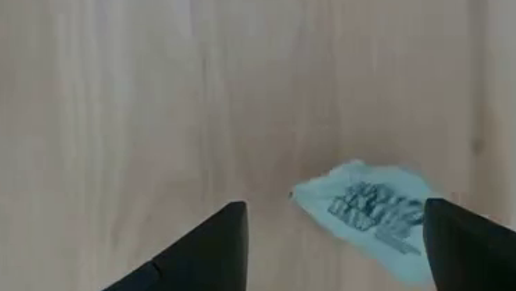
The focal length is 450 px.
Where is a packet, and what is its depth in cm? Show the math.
Pixel: (373, 213)
Opposite edges: (354, 246), (405, 171)
Size in the image = sqrt((405 - 354)^2 + (246 - 171)^2) = 91 px
Real size ≈ 3.1 cm
Depth = focal length * real size / size in the image = 450 * 3.1 / 91 = 15.3 cm
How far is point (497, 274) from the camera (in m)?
0.075
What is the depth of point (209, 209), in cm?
15.1
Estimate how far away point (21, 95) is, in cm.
14.5
